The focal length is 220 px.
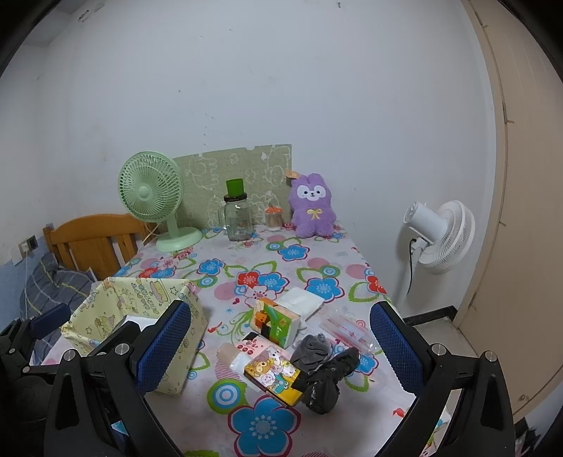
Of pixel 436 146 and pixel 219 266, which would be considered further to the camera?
pixel 436 146

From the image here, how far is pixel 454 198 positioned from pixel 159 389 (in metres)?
1.19

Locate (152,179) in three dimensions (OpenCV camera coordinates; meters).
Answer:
(-0.346, -0.169, 0.503)

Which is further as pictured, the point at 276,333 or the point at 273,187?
the point at 273,187

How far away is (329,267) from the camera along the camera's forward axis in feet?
1.64

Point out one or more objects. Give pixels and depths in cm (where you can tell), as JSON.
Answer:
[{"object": "white floor fan", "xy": [439, 235], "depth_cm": 61.0}, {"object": "pale yellow fabric storage box", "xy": [185, 348], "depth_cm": 25.5}, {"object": "clear plastic wrapper", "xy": [347, 328]}, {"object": "cartoon-printed pack", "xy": [272, 374], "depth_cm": 22.3}, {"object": "purple plush toy", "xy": [312, 206], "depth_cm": 65.1}, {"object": "grey sock", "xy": [311, 351], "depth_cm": 24.2}]

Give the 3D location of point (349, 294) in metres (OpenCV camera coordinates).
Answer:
(0.139, 0.106, 0.404)

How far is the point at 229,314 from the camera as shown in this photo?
0.38 m

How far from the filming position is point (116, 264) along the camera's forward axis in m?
0.85

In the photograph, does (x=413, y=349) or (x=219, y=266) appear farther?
(x=219, y=266)

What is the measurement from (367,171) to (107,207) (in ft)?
3.67

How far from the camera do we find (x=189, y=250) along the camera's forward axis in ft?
2.11

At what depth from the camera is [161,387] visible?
20.4 centimetres

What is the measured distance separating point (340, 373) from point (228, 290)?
0.966 feet

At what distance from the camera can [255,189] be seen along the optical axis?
0.76 metres

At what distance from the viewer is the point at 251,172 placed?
73.0 centimetres

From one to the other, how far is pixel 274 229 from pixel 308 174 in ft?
0.74

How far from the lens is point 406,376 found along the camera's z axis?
65mm
